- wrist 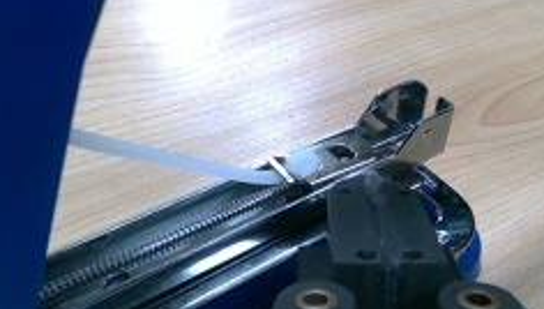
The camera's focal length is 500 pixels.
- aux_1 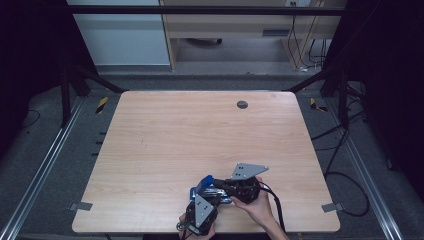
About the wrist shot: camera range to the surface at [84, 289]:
8.4 centimetres.
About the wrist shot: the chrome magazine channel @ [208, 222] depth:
9.1 centimetres.
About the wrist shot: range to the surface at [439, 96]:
20.1 centimetres.
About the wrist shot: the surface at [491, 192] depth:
15.4 centimetres.
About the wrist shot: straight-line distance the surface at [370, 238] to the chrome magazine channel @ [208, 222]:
2.9 centimetres.
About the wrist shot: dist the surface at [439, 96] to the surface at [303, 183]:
12.4 centimetres.
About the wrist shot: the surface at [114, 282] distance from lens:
8.4 centimetres.
